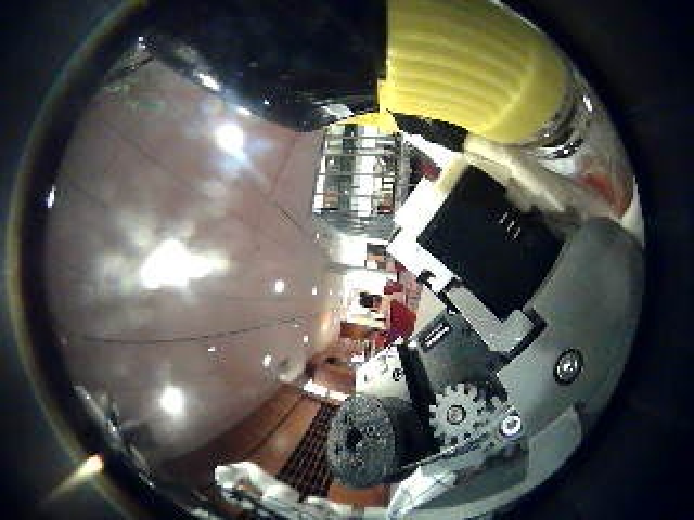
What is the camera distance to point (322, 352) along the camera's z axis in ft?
19.035

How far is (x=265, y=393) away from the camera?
110.75 inches

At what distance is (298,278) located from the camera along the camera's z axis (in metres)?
3.999

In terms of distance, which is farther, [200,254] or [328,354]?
[328,354]

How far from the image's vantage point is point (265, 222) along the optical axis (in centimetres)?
273.7

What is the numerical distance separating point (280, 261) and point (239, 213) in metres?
1.385

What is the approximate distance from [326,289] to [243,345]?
3.527 m

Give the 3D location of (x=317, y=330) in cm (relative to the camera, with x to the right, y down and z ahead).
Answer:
(-95.9, 257.7, 535.0)

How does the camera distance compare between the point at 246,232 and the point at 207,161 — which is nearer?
the point at 207,161

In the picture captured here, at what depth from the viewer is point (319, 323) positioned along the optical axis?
17.968 ft

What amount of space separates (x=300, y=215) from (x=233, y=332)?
282.9 cm

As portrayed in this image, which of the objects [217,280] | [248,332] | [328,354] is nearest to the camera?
[217,280]

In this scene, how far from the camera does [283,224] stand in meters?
3.220

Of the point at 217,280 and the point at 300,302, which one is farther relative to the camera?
the point at 300,302

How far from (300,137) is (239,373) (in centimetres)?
504.8

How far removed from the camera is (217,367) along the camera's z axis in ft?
5.856

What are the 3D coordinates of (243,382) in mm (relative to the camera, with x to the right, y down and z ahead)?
(-1907, 2382, 2262)

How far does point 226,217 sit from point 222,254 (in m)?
0.519

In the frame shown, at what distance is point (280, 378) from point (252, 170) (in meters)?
4.665

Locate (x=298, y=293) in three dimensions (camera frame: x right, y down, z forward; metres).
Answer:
(-1.214, 0.969, 4.083)

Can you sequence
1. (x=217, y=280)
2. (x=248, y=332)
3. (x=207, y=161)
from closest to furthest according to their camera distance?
(x=207, y=161)
(x=217, y=280)
(x=248, y=332)

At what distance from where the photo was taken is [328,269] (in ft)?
18.581

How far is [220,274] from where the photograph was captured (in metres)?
1.946
